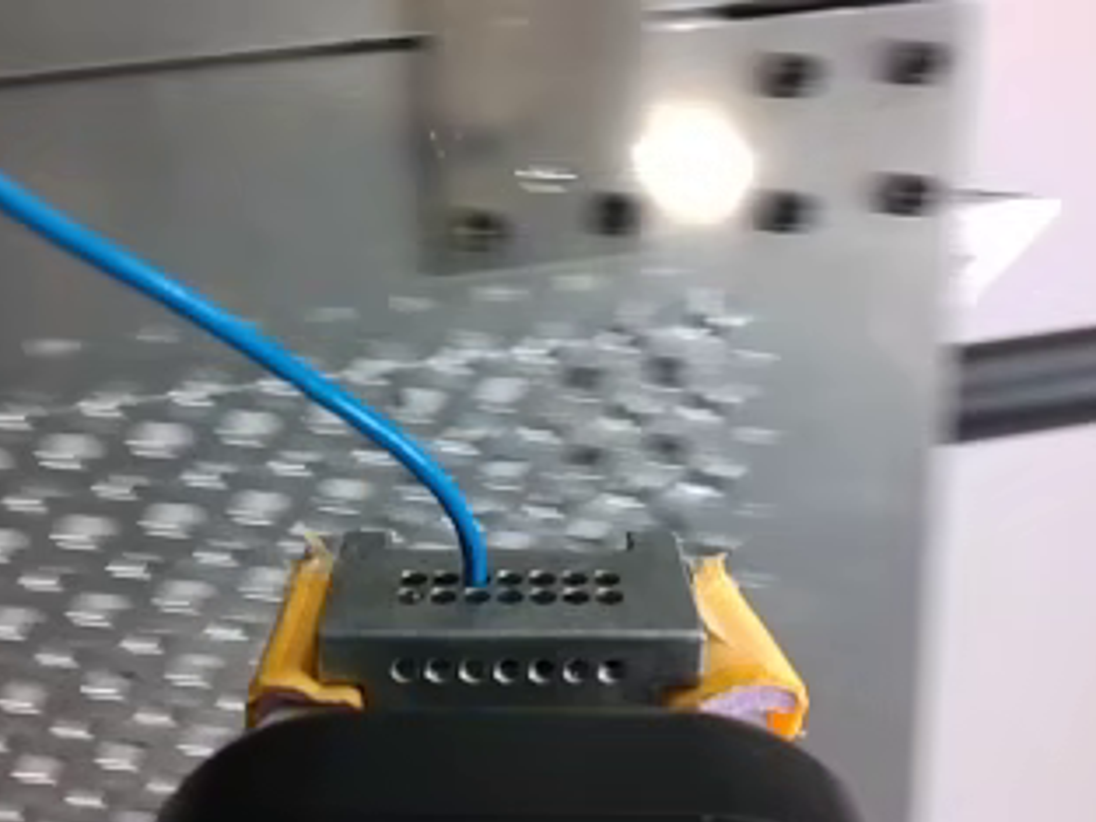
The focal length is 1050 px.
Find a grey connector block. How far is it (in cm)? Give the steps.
Pixel: (576, 634)
Endpoints: (323, 619), (698, 619)
Apparent size = 698 − 323 = 375 px
True size ≈ 3.9 cm
Distance = focal length × true size / apparent size = 1050 × 3.9 / 375 = 10.9 cm
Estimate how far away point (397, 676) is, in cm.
11.0
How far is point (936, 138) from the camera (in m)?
0.249
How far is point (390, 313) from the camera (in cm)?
24.5
